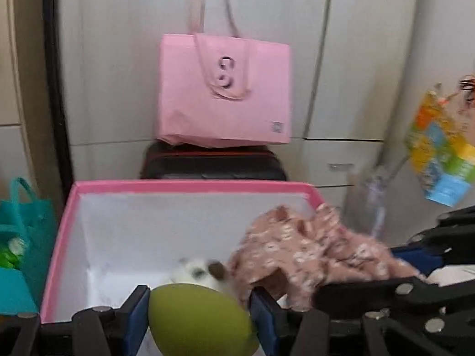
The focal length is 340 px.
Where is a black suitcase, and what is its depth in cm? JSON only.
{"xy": [182, 162], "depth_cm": 79.6}
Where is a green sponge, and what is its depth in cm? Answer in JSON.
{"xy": [202, 331], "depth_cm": 12.7}
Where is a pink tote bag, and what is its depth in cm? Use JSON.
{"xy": [225, 91], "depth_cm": 75.7}
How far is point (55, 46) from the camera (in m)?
0.74
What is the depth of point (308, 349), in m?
0.08
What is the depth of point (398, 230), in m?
1.03
